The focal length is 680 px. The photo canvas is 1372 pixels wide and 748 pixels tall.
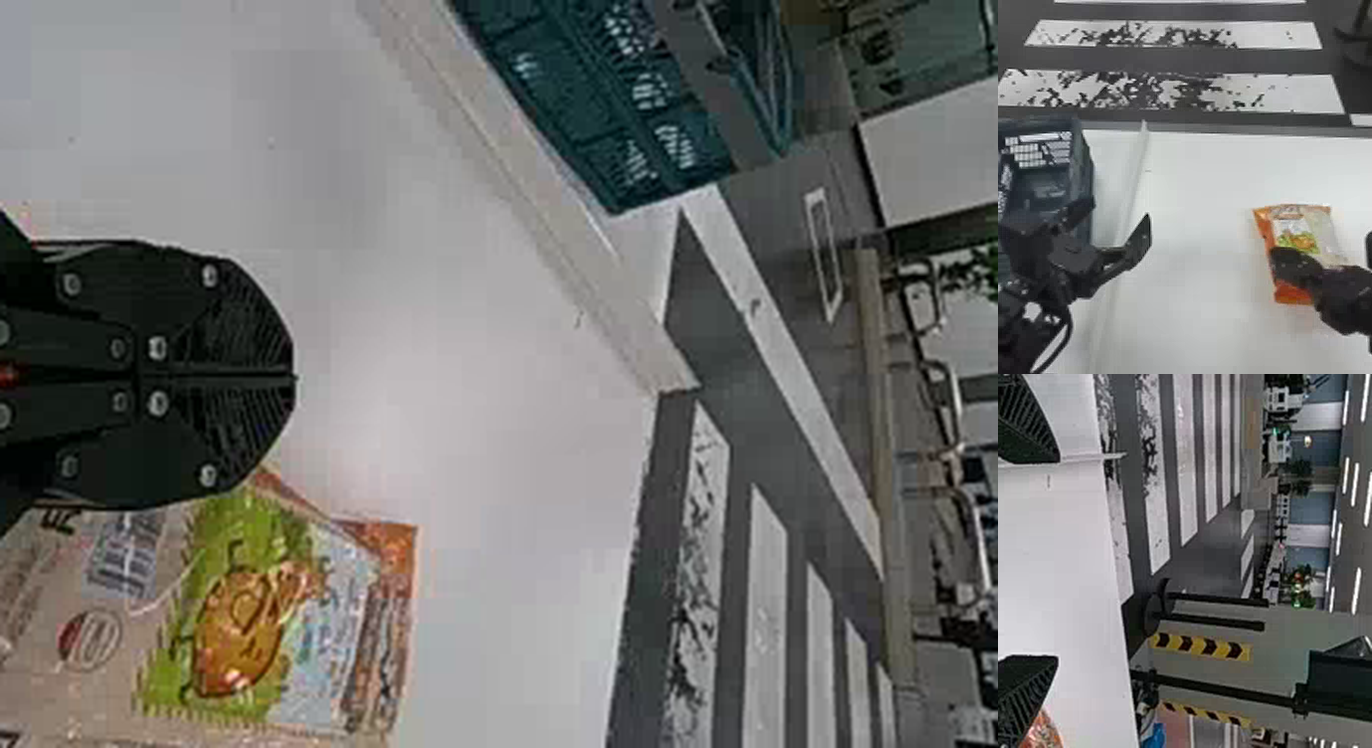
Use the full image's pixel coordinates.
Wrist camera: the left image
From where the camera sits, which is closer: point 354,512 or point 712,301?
point 354,512

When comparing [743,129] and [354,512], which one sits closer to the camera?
[354,512]

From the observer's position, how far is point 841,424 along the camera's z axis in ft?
17.142

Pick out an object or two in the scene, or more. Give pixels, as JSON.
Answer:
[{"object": "printed bag", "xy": [244, 621]}]

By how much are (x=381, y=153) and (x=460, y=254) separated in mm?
81

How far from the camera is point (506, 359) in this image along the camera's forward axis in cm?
46.6

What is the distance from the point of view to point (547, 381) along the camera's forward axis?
50.3cm

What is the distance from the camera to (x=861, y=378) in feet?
21.158

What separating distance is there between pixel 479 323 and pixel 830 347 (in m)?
5.653

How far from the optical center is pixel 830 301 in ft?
18.928

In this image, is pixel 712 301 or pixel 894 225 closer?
pixel 712 301

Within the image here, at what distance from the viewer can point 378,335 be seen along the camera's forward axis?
1.224ft

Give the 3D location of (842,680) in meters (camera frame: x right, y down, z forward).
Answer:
(2.084, 1.860, 4.060)

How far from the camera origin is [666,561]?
2339 millimetres

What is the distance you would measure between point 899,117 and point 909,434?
4.225 meters

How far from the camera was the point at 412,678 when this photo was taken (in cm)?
35.1

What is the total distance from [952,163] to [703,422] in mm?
8174

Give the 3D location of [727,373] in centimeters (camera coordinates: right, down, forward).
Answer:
(109.2, -0.8, 322.0)
